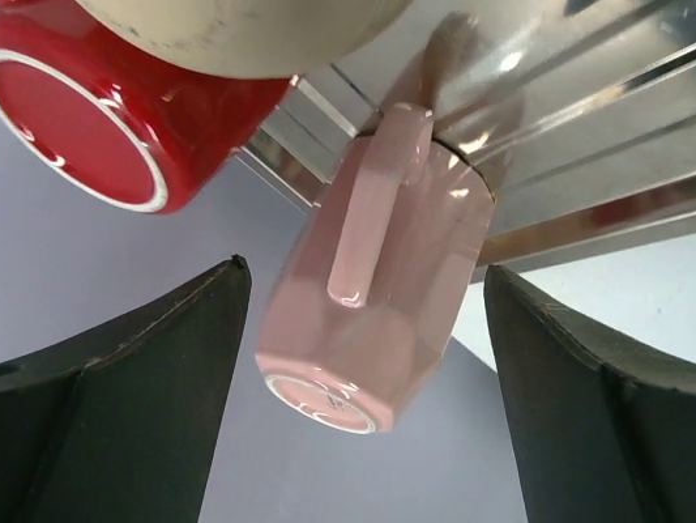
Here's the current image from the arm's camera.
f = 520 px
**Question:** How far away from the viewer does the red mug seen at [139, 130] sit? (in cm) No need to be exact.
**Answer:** 15cm

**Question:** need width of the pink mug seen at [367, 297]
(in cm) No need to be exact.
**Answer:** 7cm

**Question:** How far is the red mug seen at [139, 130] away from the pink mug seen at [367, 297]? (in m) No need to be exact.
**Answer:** 0.09m

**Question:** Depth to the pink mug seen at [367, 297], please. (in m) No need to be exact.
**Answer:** 0.18m

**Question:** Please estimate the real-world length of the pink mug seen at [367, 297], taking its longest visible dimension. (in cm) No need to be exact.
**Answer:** 12cm

